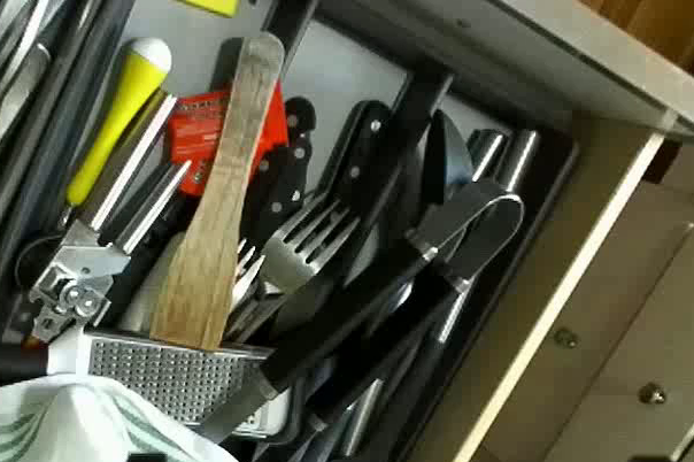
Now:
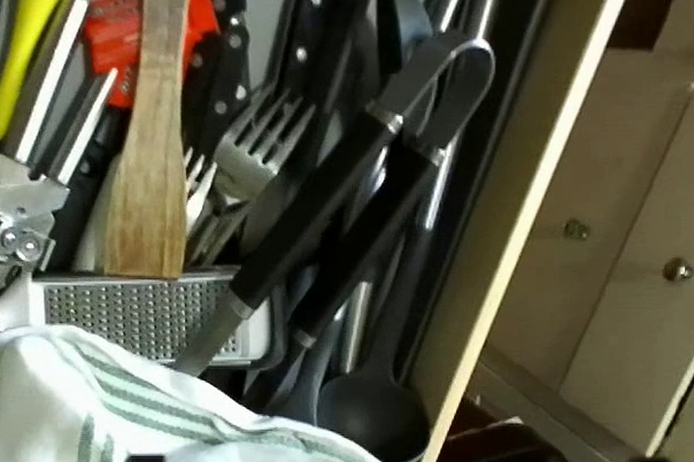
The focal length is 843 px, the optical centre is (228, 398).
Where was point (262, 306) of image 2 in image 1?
[286, 390]
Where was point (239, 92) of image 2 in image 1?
[295, 195]
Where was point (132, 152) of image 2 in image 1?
[194, 236]
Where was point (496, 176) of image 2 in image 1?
[508, 305]
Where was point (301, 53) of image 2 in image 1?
[355, 171]
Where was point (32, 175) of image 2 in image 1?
[101, 241]
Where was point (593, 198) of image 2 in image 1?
[585, 310]
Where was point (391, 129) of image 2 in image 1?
[425, 257]
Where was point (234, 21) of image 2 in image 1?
[302, 136]
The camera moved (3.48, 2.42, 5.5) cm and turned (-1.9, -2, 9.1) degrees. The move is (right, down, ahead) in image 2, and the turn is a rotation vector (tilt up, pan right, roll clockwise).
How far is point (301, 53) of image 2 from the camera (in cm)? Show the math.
Match in image 1: (355, 171)
Lens distortion: small
Without the rotation = (355, 171) rotated by (1.9, 2, -9.1) degrees = (346, 120)
Parallax in y = 120 - 53 = 67 px
Pixels from centre = 120 - 398 = -278 px
Depth = (focal length × move down - pixels from centre × move ahead) / parallax = (843 × 2.42 - (-278) × 5.5) / 67 = (2040.06 - (-1529)) / 67 = 3569.06 / 67 = 53.3 cm
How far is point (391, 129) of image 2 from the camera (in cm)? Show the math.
Match in image 1: (425, 257)
Lens distortion: small
Without the rotation = (425, 257) rotated by (1.9, 2, -9.1) degrees = (430, 195)
Parallax in y = 195 - 129 = 66 px
Pixels from centre = 195 - 398 = -203 px
Depth = (focal length × move down - pixels from centre × move ahead) / parallax = (843 × 2.42 - (-203) × 5.5) / 66 = (2040.06 - (-1116.5)) / 66 = 3156.56 / 66 = 47.8 cm
